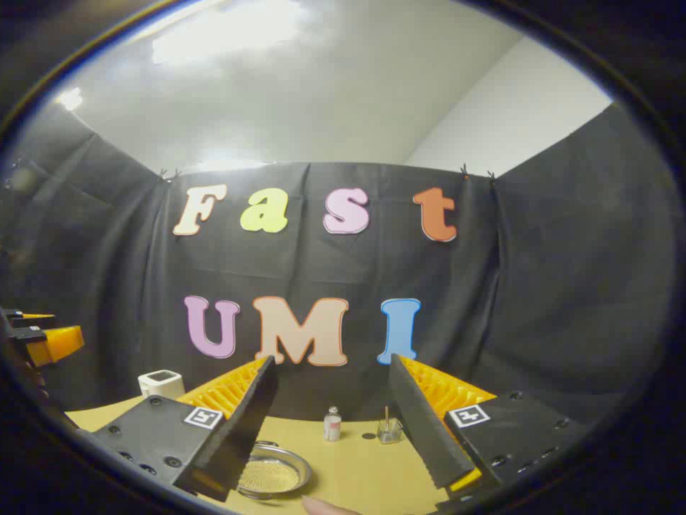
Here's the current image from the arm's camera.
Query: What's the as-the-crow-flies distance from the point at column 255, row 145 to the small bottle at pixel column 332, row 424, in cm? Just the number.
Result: 278.8
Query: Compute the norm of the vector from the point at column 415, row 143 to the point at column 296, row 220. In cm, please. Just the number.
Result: 223.3
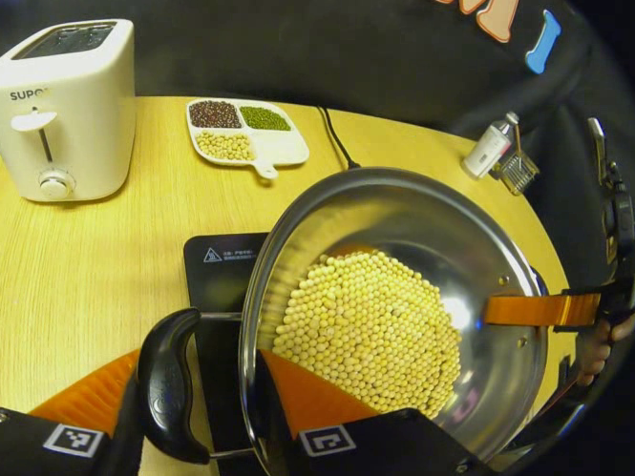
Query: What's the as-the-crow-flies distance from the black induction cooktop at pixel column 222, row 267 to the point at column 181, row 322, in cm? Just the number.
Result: 8.8
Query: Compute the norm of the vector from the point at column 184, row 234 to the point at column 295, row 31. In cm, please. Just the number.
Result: 36.6
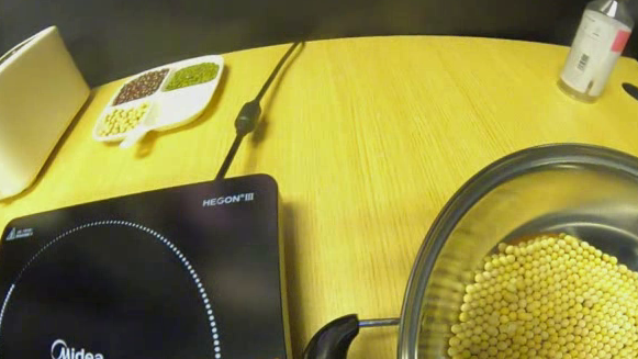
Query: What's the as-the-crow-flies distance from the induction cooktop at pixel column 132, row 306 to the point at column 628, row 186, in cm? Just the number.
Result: 32.7
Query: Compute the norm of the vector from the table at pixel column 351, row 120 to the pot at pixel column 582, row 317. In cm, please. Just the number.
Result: 27.2
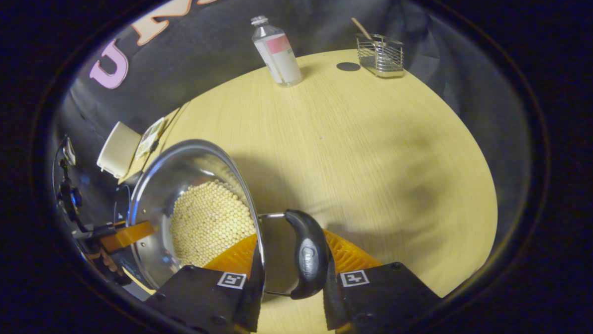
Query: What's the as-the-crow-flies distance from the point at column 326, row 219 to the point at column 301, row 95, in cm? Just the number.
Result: 25.3
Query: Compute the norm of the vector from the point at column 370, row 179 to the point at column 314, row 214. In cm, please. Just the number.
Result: 8.3
